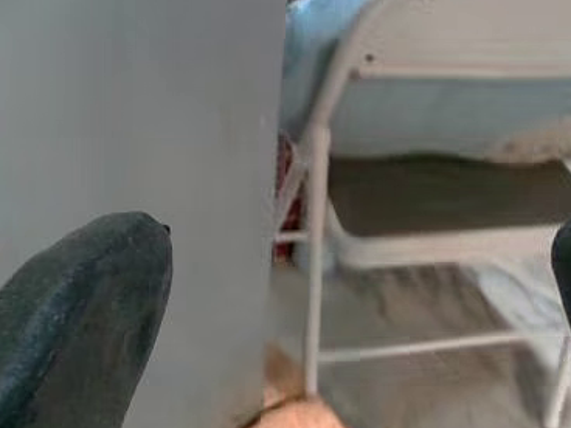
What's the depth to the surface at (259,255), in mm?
around 573mm
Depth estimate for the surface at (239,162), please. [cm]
around 49.1cm
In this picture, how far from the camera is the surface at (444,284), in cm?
around 120.9cm
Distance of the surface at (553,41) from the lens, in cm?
around 61.4cm
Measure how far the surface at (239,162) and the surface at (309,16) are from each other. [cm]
around 19.6cm
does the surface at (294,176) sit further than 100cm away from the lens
no
